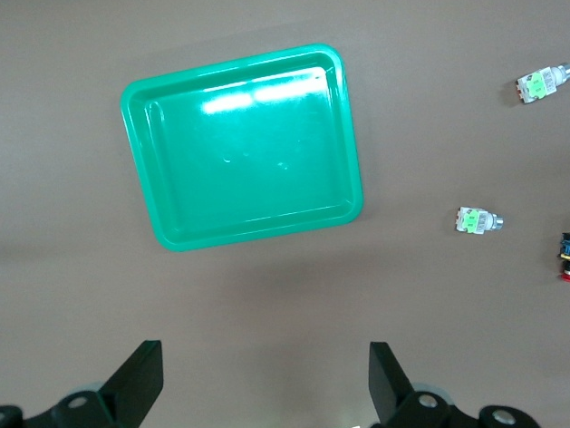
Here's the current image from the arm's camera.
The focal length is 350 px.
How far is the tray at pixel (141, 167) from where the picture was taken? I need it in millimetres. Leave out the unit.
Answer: 540
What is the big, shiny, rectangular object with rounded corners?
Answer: A green plastic tray
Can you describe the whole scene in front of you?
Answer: A shiny green tray lies on a plain grey-brown surface. To its right are two small whitish parts with light green patches and silvery ends, and some darker items are cut off at the right edge. Two black gripper fingers reach in from the bottom of the view.
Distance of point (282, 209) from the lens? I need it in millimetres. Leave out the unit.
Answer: 569
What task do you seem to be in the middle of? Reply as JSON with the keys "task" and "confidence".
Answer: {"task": "sorting or moving small parts, possibly into the container", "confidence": "low"}
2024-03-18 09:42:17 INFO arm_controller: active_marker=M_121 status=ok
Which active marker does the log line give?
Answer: M_121
